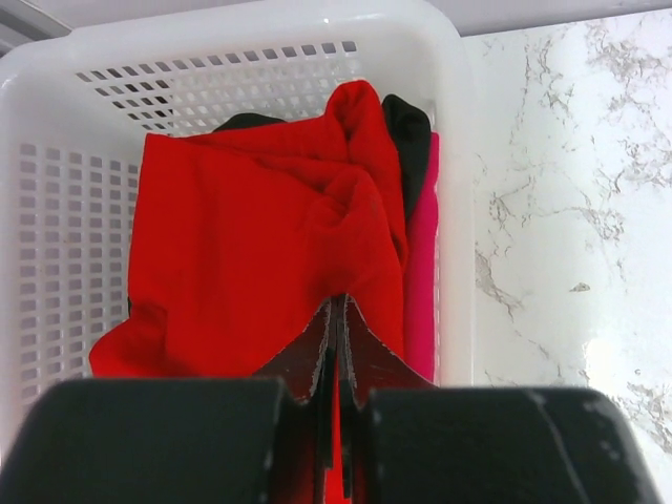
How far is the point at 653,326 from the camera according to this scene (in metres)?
0.256

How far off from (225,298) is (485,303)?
16.9cm

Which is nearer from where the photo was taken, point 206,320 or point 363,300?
point 363,300

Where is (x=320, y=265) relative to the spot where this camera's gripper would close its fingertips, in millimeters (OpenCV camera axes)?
(-7, -14, 28)

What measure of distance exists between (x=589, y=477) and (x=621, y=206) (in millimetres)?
283

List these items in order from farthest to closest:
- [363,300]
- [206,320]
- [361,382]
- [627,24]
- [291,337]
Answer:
1. [627,24]
2. [206,320]
3. [291,337]
4. [363,300]
5. [361,382]

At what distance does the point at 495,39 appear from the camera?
0.272 metres

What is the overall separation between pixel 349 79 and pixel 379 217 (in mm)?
108

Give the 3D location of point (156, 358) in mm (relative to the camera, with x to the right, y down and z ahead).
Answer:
(-106, 60, 235)

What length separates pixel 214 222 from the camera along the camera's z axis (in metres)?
0.235

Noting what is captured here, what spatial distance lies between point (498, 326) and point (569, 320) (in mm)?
45

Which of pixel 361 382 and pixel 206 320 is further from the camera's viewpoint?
pixel 206 320

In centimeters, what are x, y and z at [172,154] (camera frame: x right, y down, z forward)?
(-9.9, -5.8, 24.0)

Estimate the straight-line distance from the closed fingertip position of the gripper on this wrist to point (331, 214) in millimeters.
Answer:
43

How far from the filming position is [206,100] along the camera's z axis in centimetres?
25.5

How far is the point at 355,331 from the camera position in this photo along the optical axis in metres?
0.107

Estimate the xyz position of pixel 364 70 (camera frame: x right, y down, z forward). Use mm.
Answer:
(12, -97, 218)

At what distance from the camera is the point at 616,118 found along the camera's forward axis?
0.258m

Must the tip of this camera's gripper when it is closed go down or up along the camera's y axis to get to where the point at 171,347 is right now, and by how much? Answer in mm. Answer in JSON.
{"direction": "down", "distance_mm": 36}

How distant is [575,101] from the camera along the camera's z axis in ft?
0.863

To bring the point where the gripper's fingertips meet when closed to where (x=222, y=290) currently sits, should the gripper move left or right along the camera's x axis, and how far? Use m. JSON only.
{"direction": "left", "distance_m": 0.066}

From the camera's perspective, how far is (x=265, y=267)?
0.712 ft

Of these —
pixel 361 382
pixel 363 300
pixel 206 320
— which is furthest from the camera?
pixel 206 320

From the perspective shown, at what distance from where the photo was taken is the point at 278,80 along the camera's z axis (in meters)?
0.233

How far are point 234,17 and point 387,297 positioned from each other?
0.153 meters

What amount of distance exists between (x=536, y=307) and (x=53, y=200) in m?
0.318
